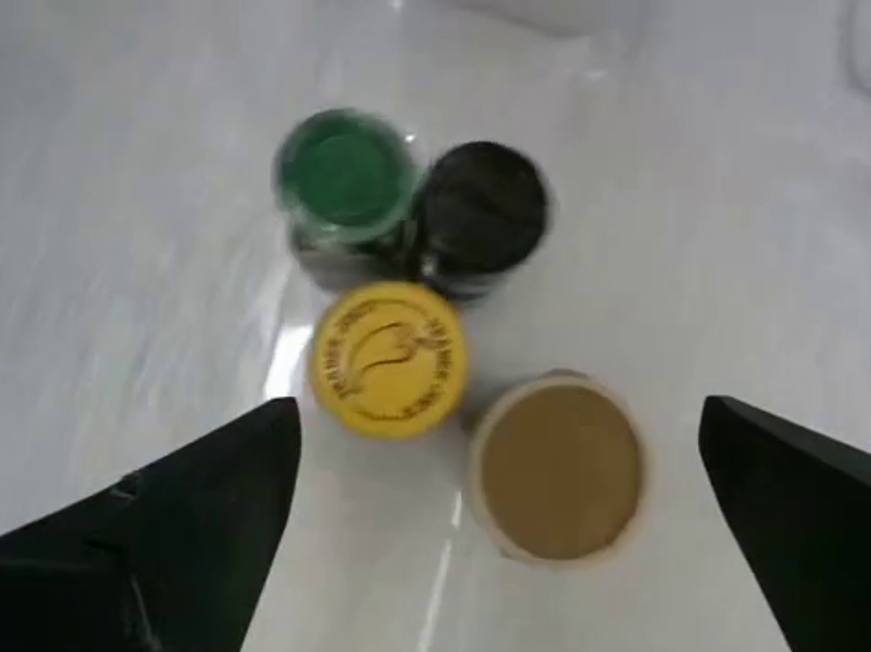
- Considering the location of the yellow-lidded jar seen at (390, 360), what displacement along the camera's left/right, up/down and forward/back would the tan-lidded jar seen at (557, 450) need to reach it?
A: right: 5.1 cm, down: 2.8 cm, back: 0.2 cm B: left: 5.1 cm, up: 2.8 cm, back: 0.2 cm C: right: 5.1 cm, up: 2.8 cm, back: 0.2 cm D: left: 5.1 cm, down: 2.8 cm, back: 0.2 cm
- B: left: 5.1 cm, up: 2.8 cm, back: 0.2 cm
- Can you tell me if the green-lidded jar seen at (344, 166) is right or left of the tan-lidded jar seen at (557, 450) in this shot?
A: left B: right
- A: left
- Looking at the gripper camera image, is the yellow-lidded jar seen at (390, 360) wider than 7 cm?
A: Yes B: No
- B: No
